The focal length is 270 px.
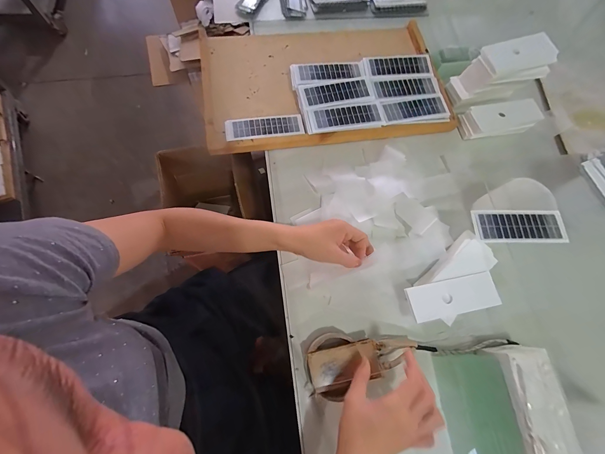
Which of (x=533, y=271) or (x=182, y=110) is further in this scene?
(x=182, y=110)

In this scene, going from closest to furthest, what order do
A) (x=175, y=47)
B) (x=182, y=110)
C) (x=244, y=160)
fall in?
(x=244, y=160), (x=175, y=47), (x=182, y=110)

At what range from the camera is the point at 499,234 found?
0.406 meters

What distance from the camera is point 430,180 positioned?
521 mm

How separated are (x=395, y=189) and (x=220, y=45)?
498 mm

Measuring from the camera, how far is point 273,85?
22.59 inches

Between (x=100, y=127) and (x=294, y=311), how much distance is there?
183.4 centimetres

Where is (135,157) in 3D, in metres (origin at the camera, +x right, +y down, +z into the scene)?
(-1.019, -0.421, 1.628)

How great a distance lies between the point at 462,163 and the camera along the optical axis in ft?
1.791

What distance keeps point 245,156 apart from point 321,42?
13.34 inches

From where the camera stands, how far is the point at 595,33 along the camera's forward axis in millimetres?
764

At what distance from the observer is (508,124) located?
1.800 feet

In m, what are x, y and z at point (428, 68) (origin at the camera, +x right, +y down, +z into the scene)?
(0.270, -0.339, 0.576)

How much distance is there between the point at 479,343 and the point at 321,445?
0.946ft

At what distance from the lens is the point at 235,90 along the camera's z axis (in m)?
0.541

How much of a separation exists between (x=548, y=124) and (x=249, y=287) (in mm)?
760

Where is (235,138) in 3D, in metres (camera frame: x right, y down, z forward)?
(-0.125, -0.165, 0.500)

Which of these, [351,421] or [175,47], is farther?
[175,47]

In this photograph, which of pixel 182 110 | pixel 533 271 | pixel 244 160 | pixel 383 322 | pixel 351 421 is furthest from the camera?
pixel 182 110

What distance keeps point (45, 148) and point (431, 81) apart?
1.963 m

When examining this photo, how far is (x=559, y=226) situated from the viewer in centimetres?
42.1

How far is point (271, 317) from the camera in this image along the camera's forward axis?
24.52 inches

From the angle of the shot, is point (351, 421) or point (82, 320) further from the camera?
point (351, 421)
